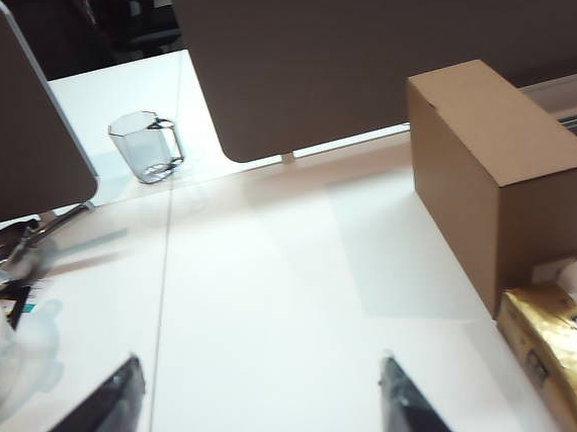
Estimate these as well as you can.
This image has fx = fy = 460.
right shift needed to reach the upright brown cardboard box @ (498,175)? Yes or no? yes
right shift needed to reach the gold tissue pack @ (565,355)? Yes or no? yes
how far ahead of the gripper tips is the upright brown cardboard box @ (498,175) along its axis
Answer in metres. approximately 0.275 metres
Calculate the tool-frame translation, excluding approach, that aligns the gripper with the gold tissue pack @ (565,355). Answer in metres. right by 0.214 metres, down by 0.213 metres
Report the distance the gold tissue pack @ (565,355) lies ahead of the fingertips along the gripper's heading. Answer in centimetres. approximately 19.4 centimetres
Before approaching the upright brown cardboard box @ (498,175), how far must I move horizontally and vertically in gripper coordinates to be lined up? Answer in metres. right by 0.165 metres, down by 0.094 metres
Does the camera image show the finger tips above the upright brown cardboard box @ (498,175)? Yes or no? no
